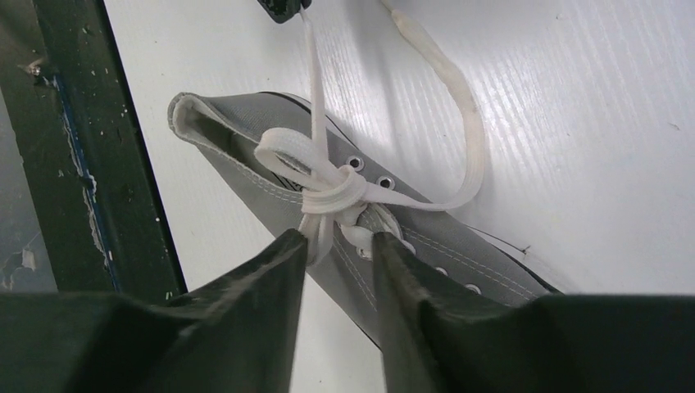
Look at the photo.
Relative to my fingers, the shoe at (310, 184) is on my left.
The forward offset of the shoe at (310, 184) from the gripper's fingertips along the tool axis is 7 mm.
